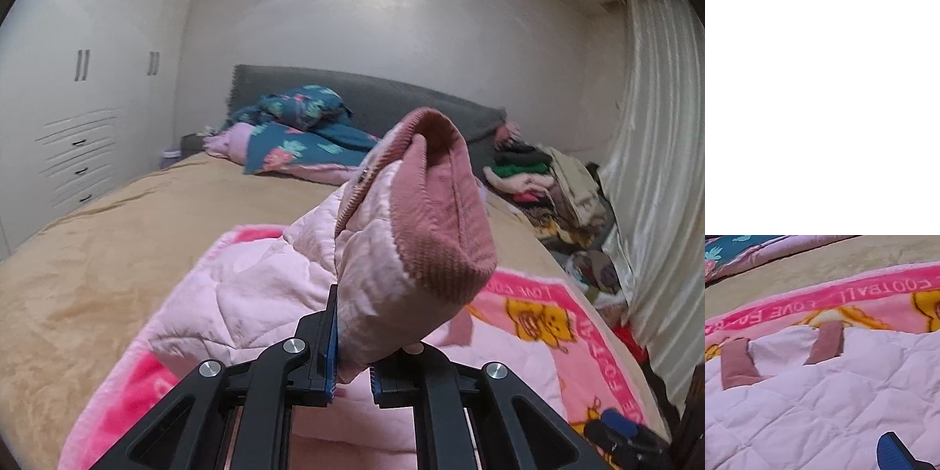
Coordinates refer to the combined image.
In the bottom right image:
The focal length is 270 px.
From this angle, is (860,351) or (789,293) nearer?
(860,351)

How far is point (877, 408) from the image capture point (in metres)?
0.28

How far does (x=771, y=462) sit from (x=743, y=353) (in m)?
0.26

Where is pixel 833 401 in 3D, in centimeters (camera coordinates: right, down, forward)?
(1.3, 5.7, 30.9)

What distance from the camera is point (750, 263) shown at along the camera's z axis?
119.1cm

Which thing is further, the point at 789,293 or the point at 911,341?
the point at 789,293

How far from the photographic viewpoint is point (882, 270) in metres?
0.69

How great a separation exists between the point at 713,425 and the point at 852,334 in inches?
10.22

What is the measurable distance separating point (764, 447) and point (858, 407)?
0.11 meters

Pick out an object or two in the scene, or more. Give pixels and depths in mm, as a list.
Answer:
- pale pink quilted jacket (815, 415): 294 mm

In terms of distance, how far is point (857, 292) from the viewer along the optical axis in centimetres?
62.4

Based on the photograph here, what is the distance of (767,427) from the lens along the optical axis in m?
0.29

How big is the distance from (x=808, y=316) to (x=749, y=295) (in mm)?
416

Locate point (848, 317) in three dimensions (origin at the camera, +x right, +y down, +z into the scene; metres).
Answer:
(0.054, -0.072, 0.547)

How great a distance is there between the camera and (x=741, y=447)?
0.27 m

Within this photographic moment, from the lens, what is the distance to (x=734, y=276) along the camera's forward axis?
1241mm

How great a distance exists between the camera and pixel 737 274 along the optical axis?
1.24m
